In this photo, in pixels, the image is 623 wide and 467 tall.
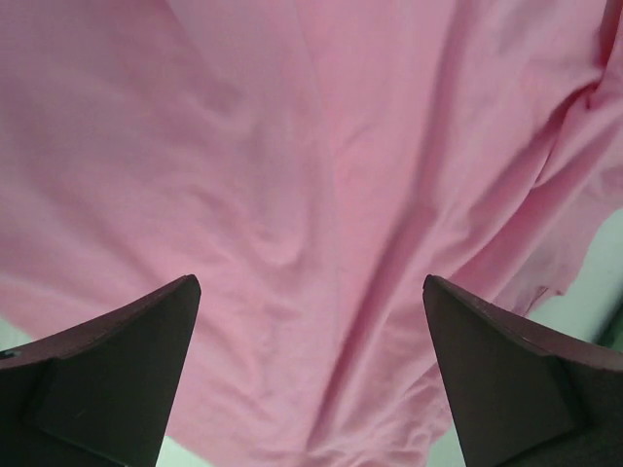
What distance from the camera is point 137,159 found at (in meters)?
0.185

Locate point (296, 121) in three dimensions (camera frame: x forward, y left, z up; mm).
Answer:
(210, 10, 65)

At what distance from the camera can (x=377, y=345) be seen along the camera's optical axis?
31.9cm

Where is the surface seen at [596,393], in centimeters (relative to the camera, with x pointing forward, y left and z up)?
(5.9, -4.4, -2.4)

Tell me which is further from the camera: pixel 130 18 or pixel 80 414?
pixel 130 18

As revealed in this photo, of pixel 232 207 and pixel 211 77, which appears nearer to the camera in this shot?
pixel 211 77

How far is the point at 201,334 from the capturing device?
0.241 m

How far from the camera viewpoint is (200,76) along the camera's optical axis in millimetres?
181

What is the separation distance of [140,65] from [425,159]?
180mm

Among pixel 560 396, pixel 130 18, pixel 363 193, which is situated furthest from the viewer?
pixel 363 193

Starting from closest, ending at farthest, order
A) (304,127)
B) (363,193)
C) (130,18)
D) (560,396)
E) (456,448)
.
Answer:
1. (560,396)
2. (130,18)
3. (304,127)
4. (363,193)
5. (456,448)

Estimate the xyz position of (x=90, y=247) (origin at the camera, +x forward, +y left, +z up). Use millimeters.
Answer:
(192, 114, -4)

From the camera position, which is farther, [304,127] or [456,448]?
[456,448]

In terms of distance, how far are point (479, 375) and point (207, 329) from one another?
18.2cm

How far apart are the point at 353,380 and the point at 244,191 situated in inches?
7.79

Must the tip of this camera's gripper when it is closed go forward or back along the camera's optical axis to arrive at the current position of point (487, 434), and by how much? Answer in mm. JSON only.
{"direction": "back", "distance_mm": 53}

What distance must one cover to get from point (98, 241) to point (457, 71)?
23.3cm

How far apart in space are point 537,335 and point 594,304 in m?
0.490

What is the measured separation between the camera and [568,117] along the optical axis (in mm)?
297

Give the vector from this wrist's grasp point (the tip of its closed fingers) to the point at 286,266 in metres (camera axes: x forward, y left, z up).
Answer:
(0.098, 0.016, 0.000)

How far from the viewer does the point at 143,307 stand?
0.350ft

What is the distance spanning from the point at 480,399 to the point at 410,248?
0.639 ft

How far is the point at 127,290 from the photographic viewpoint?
8.26 inches

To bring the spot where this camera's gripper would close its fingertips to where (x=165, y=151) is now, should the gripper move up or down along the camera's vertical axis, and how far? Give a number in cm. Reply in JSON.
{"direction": "up", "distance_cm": 6.1}

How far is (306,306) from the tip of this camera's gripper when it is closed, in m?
0.124

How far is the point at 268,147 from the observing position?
0.688 ft

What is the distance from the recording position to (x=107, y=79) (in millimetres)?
166
